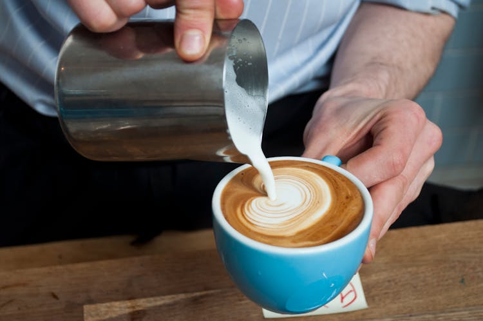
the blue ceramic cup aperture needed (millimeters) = 91
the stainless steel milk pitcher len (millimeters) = 120
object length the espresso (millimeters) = 88
